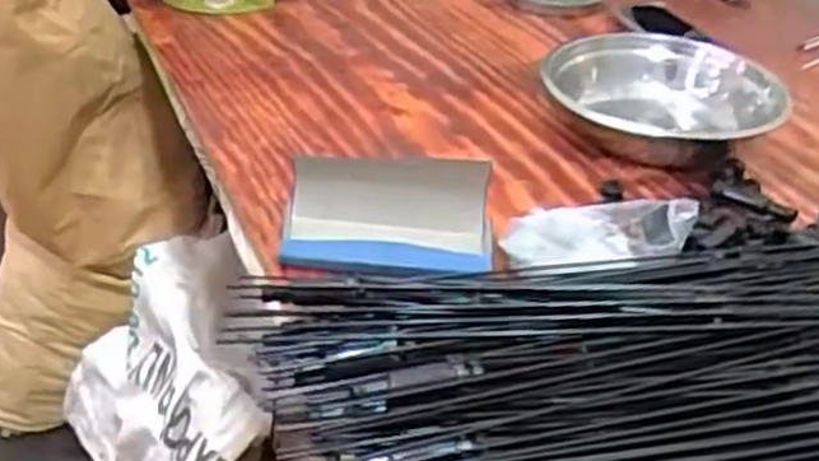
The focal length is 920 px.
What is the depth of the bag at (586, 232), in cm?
65.3
